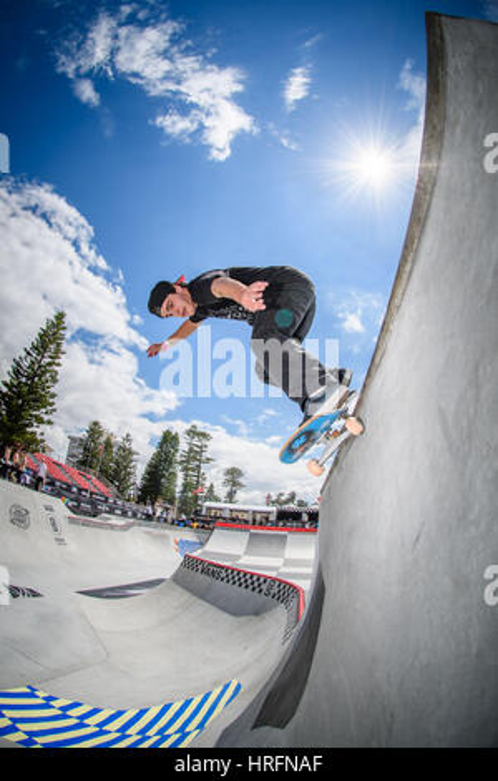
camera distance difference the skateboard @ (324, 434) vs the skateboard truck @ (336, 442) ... 33 cm
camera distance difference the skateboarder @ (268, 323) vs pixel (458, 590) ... 99 cm
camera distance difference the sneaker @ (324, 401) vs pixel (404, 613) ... 67 cm
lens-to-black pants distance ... 225 cm
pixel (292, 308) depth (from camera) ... 231 cm
